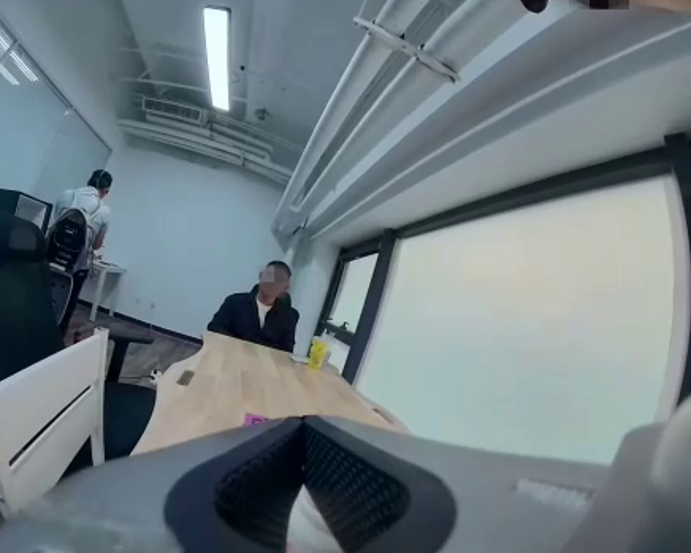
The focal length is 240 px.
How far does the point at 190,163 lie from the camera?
2.94m

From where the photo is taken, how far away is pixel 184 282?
2823 mm

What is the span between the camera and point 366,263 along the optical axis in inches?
84.69

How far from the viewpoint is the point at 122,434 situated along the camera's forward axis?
430 mm

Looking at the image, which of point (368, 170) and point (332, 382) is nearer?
point (332, 382)

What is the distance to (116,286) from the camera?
2371 mm

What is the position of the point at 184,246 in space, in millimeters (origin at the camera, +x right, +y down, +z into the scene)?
(-2223, -460, 2850)

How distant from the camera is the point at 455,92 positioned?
2.800 ft

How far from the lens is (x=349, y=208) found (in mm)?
2121

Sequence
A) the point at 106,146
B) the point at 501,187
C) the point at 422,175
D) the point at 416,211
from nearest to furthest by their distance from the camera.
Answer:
the point at 501,187 → the point at 422,175 → the point at 416,211 → the point at 106,146

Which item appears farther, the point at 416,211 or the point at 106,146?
the point at 106,146

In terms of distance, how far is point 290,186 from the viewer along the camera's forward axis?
1.98 metres

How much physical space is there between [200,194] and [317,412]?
3.49 m

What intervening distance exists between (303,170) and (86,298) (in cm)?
332.9

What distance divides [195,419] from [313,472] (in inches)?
18.57

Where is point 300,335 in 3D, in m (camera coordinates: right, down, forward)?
(-0.464, 0.622, 2.435)

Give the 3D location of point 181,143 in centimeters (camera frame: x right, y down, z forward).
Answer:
(-218.0, -193.4, 260.6)

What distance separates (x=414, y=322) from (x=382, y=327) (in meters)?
0.29

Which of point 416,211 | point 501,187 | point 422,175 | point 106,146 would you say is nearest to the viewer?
point 501,187

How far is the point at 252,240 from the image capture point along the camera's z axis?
3285 mm

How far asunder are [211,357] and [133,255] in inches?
119.69

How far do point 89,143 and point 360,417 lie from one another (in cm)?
405.3

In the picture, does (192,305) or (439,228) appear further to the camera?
(192,305)
